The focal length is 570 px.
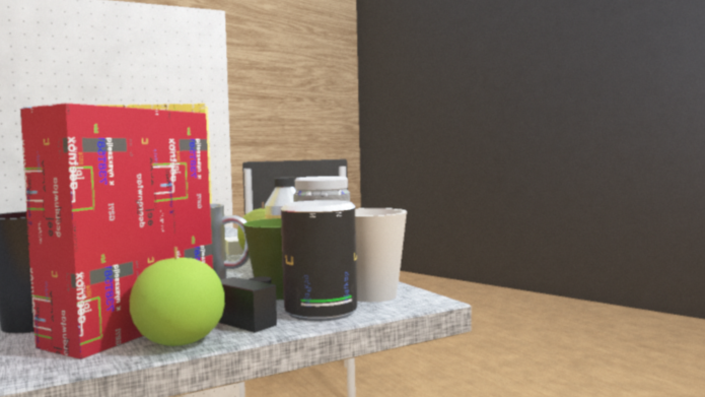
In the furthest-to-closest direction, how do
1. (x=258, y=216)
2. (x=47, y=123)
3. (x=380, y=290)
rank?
(x=258, y=216) > (x=380, y=290) > (x=47, y=123)

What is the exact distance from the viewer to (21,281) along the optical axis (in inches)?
19.83

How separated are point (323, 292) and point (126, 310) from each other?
6.94 inches

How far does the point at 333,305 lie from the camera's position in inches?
21.15

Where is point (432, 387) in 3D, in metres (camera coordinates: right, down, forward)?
(0.295, 0.699, 2.122)

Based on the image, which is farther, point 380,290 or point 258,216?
point 258,216

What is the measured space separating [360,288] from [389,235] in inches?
2.59

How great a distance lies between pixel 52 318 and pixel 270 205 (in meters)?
0.374

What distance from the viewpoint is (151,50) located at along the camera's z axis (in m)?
1.175

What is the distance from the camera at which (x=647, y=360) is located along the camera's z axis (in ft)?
7.780

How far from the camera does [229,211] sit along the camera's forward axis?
1282 mm

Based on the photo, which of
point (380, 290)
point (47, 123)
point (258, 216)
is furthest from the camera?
point (258, 216)

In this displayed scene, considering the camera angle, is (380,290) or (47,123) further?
(380,290)

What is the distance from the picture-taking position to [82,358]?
17.48 inches

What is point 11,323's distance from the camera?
510mm

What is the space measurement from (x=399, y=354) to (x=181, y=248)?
2.055 metres

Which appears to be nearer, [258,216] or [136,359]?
[136,359]

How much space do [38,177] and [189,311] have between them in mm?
166

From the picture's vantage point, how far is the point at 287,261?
546 millimetres

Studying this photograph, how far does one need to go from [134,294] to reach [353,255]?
0.677 ft

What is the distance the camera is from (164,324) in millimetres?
444

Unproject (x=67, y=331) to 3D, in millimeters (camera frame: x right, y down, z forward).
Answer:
(-231, 108, 447)

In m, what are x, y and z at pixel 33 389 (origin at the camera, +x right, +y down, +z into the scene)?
(-0.226, 0.135, 0.390)
